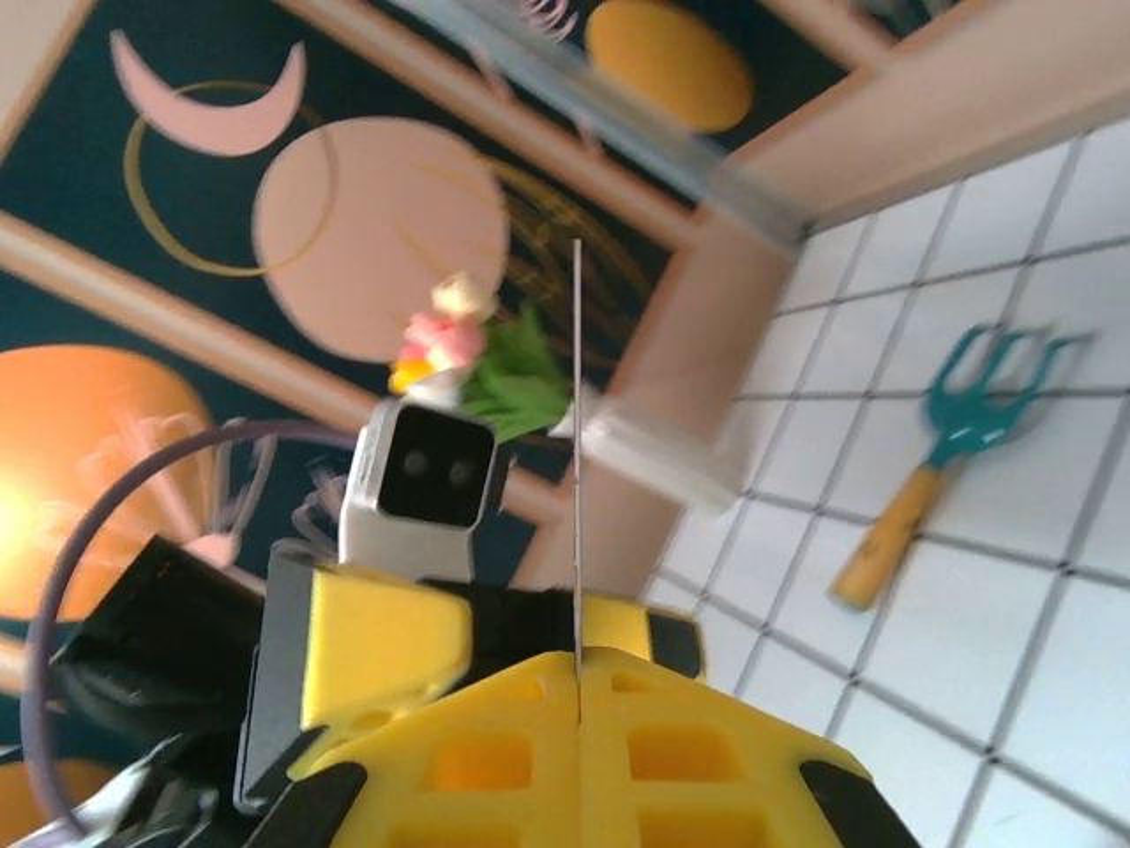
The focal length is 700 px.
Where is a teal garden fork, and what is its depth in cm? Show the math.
Location: (971, 423)
Opposite edges: (831, 592), (1025, 331)
Apparent size = √((1025 − 831)² + (592 − 331)²) = 325 px
True size ≈ 20.3 cm
Depth = focal length × true size / apparent size = 700 × 20.3 / 325 = 43.7 cm
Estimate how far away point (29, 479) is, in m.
0.637
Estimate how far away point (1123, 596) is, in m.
0.319
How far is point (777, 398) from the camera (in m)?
0.670
